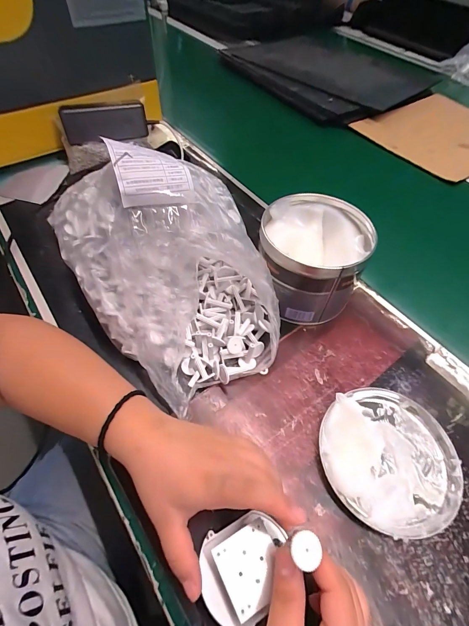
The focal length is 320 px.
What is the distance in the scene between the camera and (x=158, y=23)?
1286 millimetres

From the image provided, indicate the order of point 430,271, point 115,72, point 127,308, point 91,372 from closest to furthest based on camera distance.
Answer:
1. point 91,372
2. point 127,308
3. point 115,72
4. point 430,271

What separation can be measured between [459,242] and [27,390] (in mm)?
864

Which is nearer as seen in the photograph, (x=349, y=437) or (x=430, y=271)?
(x=349, y=437)

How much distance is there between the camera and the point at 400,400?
339 mm

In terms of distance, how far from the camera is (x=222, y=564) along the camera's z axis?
22.1 centimetres

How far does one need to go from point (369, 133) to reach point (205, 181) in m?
0.552

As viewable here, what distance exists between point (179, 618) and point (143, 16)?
0.781m

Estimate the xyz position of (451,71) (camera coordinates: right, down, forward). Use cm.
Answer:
(68.1, -75.4, 99.1)

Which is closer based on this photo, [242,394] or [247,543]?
[247,543]

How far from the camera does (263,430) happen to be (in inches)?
12.60

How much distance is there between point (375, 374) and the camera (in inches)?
14.28

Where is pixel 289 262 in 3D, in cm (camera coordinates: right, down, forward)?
(5.7, -5.3, 33.2)

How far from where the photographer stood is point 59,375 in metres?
0.313

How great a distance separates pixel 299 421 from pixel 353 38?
1.630m

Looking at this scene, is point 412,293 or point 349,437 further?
point 412,293

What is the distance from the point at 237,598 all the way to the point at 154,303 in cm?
24.9

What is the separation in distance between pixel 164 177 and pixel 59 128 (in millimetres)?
362

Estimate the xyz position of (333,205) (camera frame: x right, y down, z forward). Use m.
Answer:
(0.123, -0.133, 0.392)

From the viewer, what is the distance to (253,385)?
348 mm

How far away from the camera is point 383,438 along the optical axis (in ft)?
1.003

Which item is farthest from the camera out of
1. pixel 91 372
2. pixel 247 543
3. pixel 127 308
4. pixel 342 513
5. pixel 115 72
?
pixel 115 72

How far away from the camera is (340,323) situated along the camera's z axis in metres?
0.401
